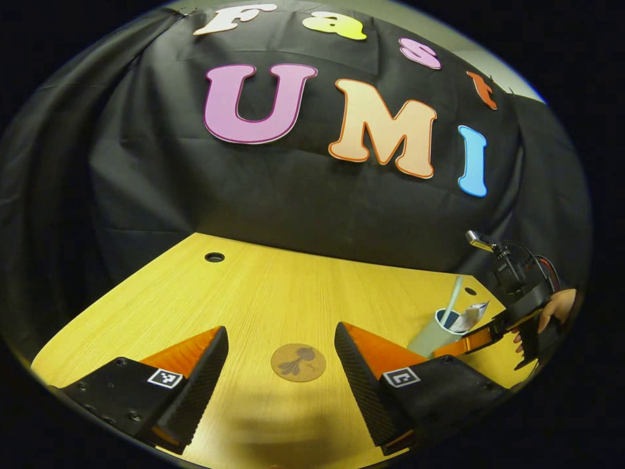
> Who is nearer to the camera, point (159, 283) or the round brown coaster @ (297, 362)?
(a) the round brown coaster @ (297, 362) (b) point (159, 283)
a
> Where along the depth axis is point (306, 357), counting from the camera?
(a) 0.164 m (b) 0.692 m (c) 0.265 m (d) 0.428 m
c
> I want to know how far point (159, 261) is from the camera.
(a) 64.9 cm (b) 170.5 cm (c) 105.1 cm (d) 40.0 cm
d
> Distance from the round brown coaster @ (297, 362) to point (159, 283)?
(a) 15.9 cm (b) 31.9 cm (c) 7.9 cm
b
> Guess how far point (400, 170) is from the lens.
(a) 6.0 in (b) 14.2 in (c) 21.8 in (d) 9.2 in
c
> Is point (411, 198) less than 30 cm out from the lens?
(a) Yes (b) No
b
